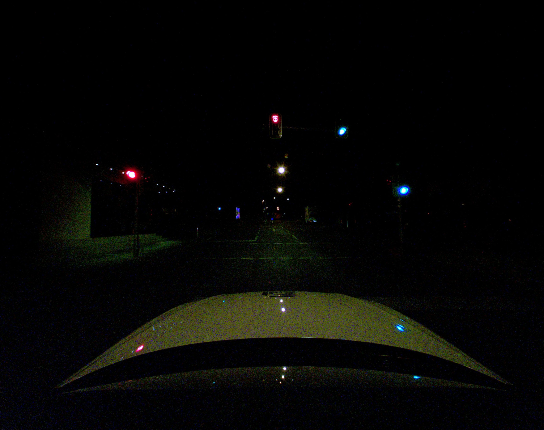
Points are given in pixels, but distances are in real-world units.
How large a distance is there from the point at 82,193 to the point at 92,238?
1.61 meters

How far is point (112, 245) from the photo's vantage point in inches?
326

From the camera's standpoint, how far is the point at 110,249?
26.6 feet

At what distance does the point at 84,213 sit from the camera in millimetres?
7125

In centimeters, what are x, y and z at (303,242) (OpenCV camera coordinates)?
(159, 162, 1171)

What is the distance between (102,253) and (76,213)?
1798 mm

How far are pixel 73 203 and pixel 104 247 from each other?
6.57 feet

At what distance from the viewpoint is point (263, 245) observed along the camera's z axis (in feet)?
35.3

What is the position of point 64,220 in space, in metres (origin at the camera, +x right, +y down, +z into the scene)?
(-6.70, 0.22, 6.45)

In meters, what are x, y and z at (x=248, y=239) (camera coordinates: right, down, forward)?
(-1.79, 1.67, 13.33)

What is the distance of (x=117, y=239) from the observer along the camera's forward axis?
8.51m

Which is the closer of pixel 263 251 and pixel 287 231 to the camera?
pixel 263 251

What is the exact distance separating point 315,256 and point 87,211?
833 cm

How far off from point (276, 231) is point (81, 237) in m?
14.2

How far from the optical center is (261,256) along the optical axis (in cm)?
770

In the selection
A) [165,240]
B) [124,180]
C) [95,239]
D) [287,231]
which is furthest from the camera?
[287,231]

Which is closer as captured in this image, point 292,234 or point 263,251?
point 263,251

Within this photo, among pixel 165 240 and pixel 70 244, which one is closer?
pixel 70 244

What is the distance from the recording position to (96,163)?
647 cm

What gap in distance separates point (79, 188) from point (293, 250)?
8134mm

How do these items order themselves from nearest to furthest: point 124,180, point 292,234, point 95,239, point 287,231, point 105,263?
point 105,263, point 95,239, point 124,180, point 292,234, point 287,231

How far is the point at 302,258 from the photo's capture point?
7.24 m

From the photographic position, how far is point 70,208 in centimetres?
665
